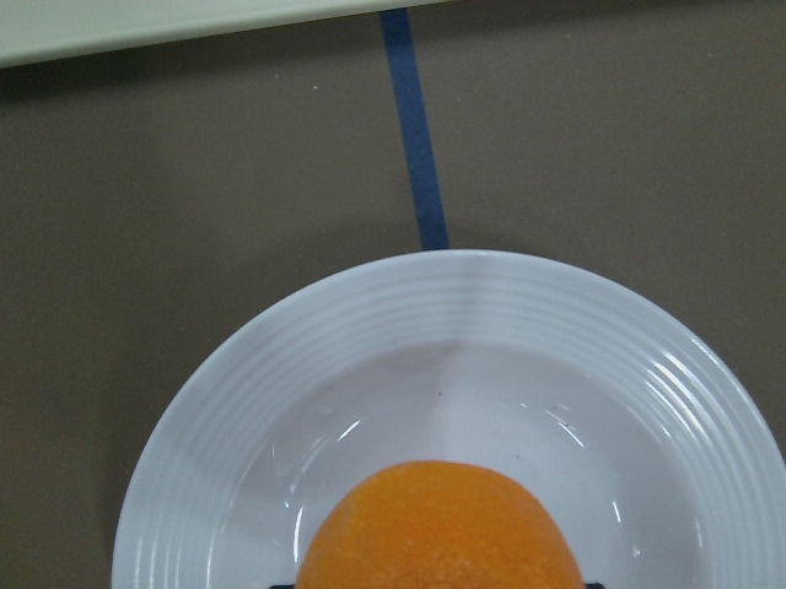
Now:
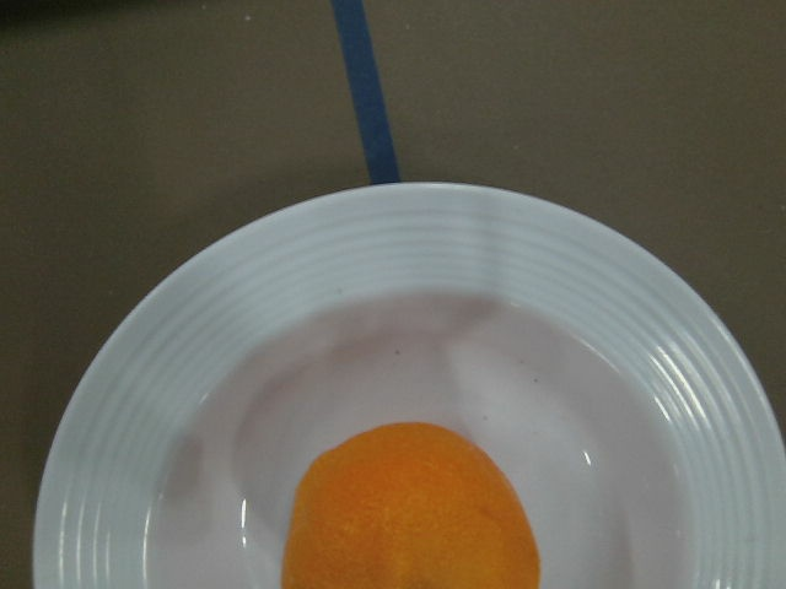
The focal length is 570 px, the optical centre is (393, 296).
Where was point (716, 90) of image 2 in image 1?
[739, 163]
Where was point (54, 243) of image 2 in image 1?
[136, 282]
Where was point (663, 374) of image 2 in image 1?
[681, 427]
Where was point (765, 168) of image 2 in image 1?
[782, 236]
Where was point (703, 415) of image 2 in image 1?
[715, 465]
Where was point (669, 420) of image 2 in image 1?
[685, 467]
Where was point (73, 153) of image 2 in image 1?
[155, 203]
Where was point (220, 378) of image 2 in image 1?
[284, 413]
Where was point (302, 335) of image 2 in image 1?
[357, 377]
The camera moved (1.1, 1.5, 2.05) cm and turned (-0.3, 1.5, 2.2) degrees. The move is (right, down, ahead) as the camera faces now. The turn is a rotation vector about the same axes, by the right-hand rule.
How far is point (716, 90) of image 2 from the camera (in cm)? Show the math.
In image 1: (739, 163)
Lens distortion: small
Corrected for the turn = (739, 163) rotated by (0.3, -1.5, -2.2) degrees = (714, 149)
Disparity in y = 149 − 90 = 59 px
Pixels from centre = 149 − 296 = -147 px
Depth = (focal length × move down − pixels from centre × move ahead) ÷ disparity = (570 × 1.5 − (-147) × 2.05) ÷ 59 = (855 − (-301.35)) ÷ 59 = 1156.35 ÷ 59 = 19.6 cm
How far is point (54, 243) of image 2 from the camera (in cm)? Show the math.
In image 1: (136, 282)
Lens distortion: small
Corrected for the turn = (136, 282) rotated by (0.3, -1.5, -2.2) degrees = (117, 289)
Disparity in x = 117 − 54 = 63 px
Pixels from centre = 117 − 393 = -276 px
Depth = (focal length × move right − pixels from centre × move ahead) ÷ disparity = (570 × 1.1 − (-276) × 2.05) ÷ 63 = (627 − (-565.8)) ÷ 63 = 1192.8 ÷ 63 = 18.9 cm
